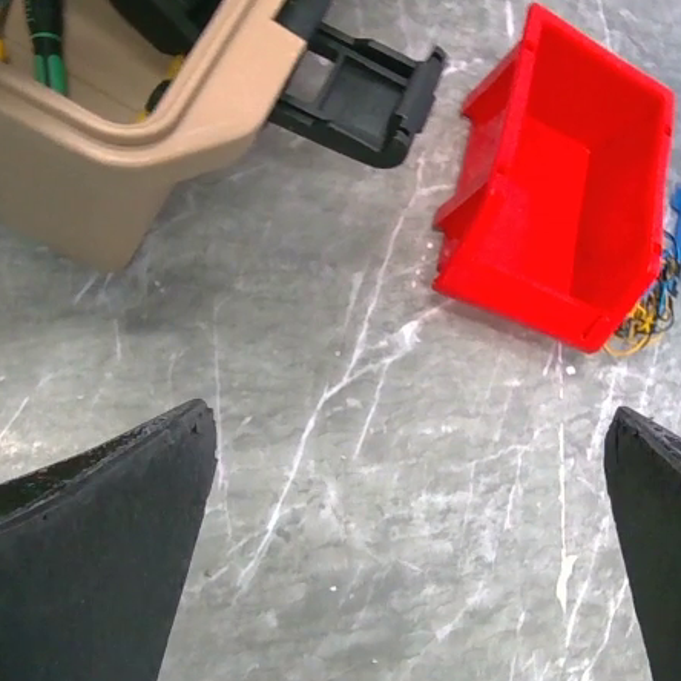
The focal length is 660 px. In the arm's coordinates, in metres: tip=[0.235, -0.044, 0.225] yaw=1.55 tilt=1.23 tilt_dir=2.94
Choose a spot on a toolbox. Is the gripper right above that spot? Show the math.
Toolbox: pixel (71, 161)
Where the gripper would land: (226, 484)
Gap right in the image ≈ -0.079 m
Gap up in the image ≈ 0.068 m
Image right, in the arm's axes = (cos(yaw), sin(yaw)) = (cos(1.55), sin(1.55)) = (0.021, 1.000)
Image up, in the arm's axes = (-sin(yaw), cos(yaw)) = (-1.000, 0.021)
Move = gap right · image right + gap up · image up = -0.079 · (0.021, 1.000) + 0.068 · (-1.000, 0.021) = (-0.070, -0.078) m
Target = tip + move = (0.235, -0.044) + (-0.070, -0.078) = (0.165, -0.122) m
Length of the move = √((-0.070)² + (-0.078)²) = 0.105 m
Lined up (within 0.02 m)? 0.105 ≥ 0.02, so no
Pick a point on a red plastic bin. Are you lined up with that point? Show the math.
Red plastic bin: pixel (549, 220)
Where the gripper would land: (226, 484)
Gap right in the image ≈ 0.198 m
Gap up in the image ≈ 0.191 m
Image right, in the arm's axes = (cos(yaw), sin(yaw)) = (cos(1.55), sin(1.55)) = (0.021, 1.000)
Image up, in the arm's axes = (-sin(yaw), cos(yaw)) = (-1.000, 0.021)
Move = gap right · image right + gap up · image up = 0.198 · (0.021, 1.000) + 0.191 · (-1.000, 0.021) = (-0.187, 0.202) m
Target = tip + move = (0.235, -0.044) + (-0.187, 0.202) = (0.048, 0.158) m
Length of the move = √((-0.187)² + 0.202²) = 0.275 m
Lined up (within 0.02 m)? 0.275 ≥ 0.02, so no
